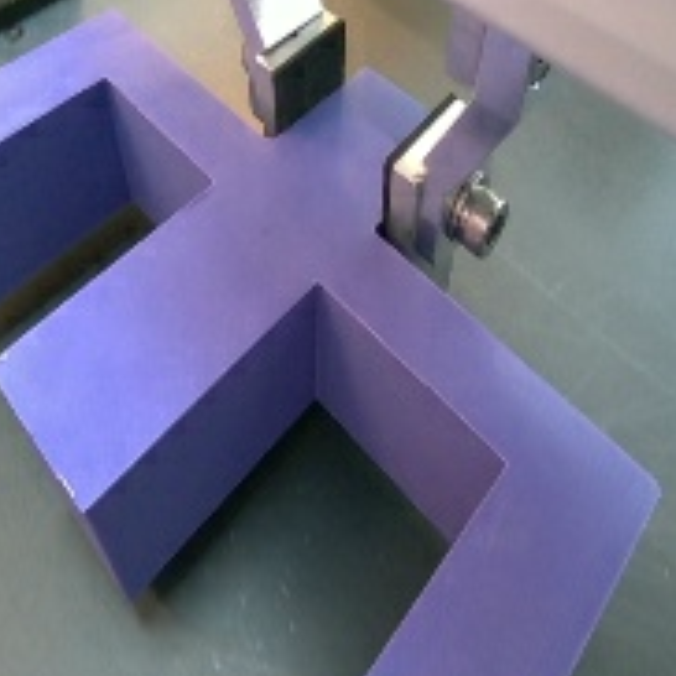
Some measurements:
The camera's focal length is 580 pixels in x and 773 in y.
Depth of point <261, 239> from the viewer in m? 0.129 m
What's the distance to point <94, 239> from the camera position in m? 0.171 m
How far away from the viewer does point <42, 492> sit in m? 0.131 m
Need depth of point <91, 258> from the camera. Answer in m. 0.168 m
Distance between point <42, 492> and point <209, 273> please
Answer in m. 0.056 m
